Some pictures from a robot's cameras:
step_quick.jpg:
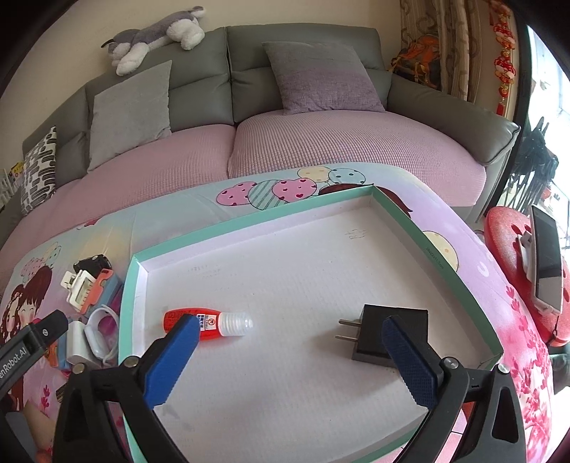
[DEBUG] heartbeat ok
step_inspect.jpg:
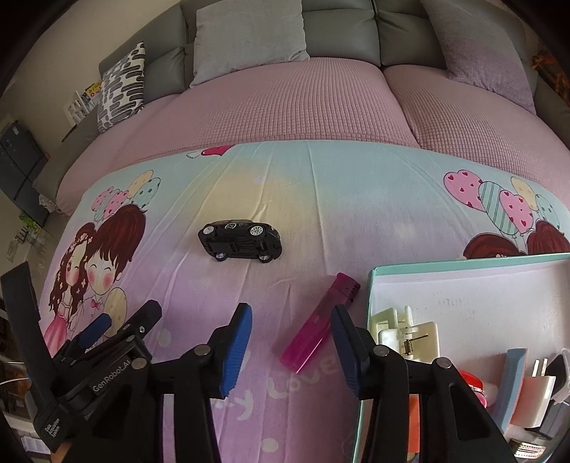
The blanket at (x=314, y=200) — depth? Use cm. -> 20.3 cm
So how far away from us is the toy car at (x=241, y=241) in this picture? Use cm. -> 17.1 cm
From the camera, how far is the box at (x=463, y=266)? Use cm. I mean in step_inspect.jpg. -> 12.1 cm
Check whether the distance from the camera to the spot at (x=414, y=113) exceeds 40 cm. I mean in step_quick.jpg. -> Yes
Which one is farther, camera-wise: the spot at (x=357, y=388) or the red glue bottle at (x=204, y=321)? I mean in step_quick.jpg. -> The red glue bottle at (x=204, y=321)
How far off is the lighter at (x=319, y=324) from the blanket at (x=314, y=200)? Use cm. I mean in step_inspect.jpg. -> 11.5 cm
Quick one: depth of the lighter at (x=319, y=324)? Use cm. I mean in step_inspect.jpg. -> 14.7 cm
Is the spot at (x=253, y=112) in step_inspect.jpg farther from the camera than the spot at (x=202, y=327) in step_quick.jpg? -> Yes
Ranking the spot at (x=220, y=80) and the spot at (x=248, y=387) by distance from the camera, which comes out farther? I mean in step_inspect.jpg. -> The spot at (x=220, y=80)
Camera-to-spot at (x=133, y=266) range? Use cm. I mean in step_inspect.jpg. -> 21.2 cm
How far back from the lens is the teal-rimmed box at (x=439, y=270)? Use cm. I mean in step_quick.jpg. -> 16.9 cm
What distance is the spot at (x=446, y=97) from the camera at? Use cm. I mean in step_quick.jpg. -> 55.0 cm
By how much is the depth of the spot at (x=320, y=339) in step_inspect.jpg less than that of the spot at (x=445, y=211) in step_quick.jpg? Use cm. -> 11.2 cm
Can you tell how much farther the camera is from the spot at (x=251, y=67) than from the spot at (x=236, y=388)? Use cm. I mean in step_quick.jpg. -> 53.7 cm
